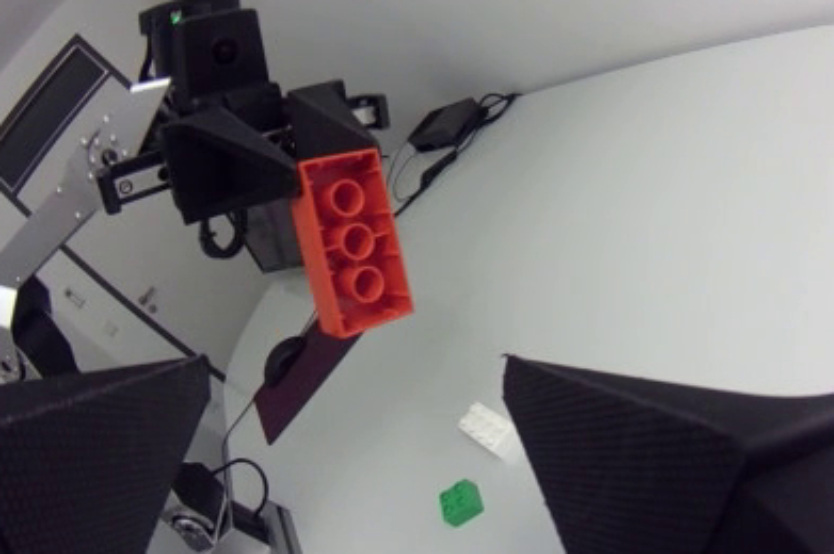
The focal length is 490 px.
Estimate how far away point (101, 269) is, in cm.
250.3
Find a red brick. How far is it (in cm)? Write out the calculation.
Position in the image: (355, 241)
Endpoints: (329, 154), (368, 328)
Apparent size = sqrt((368 - 329)^2 + (328 - 154)^2) = 178 px
Actual size: about 6.5 cm
Depth = focal length * actual size / apparent size = 490 * 6.5 / 178 = 17.9 cm
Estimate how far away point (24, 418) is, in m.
0.046
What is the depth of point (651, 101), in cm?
58.1
